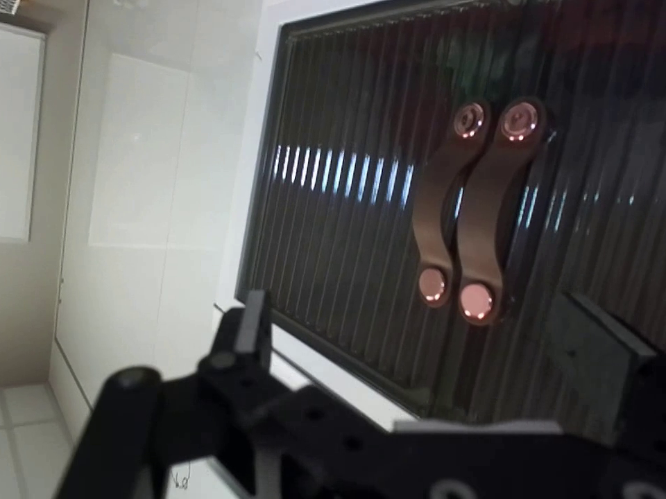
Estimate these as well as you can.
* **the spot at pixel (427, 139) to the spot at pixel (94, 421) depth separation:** 16 cm
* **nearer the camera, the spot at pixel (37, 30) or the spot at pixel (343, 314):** the spot at pixel (343, 314)
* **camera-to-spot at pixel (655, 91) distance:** 18 cm
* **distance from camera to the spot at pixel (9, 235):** 206 cm
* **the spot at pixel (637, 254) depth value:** 18 cm
